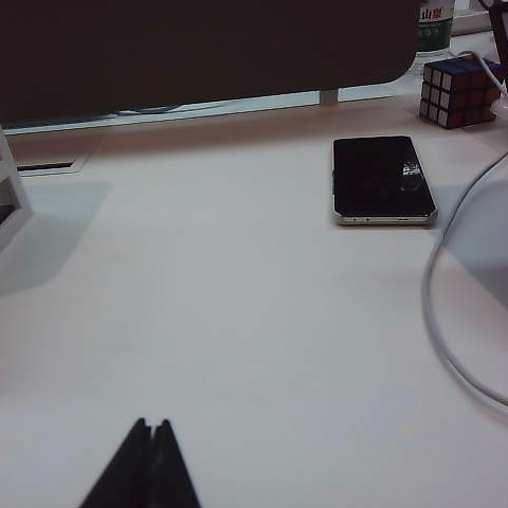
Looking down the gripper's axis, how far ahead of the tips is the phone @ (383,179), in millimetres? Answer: 313
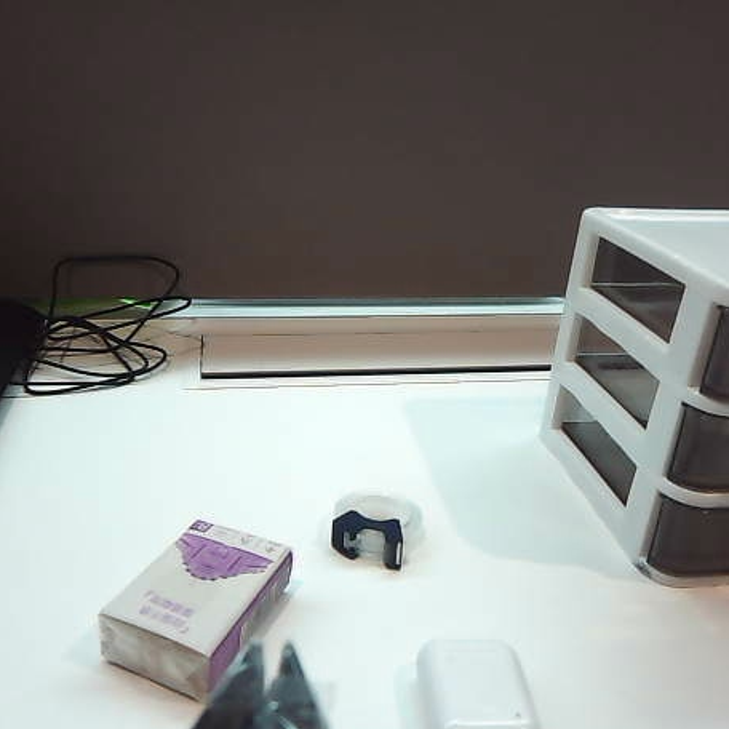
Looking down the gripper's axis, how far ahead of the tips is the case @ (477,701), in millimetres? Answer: 120
